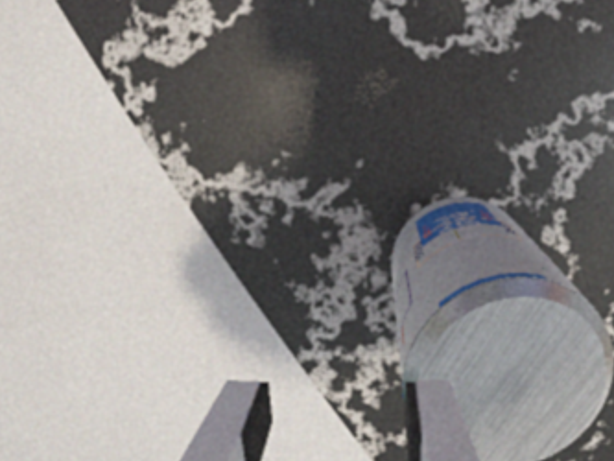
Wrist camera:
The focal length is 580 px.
Input: Please compare the can located at (498, 330) and pixel (34, 48) and say which is nearer to the camera.
A: pixel (34, 48) B: the can located at (498, 330)
Output: B
Input: Give an estimate of the distance between pixel (432, 74) and pixel (535, 115).
A: 0.7 centimetres B: 2.7 centimetres C: 5.2 centimetres D: 1.4 centimetres
Output: C
Input: Quick one: depth of pixel (395, 351)?
A: 28.9 centimetres B: 41.3 centimetres
Output: A
Input: If I'm looking through this camera, how far away is pixel (50, 58)?
A: 26.9 centimetres B: 3.2 centimetres C: 13.3 centimetres D: 6.5 centimetres
Output: A
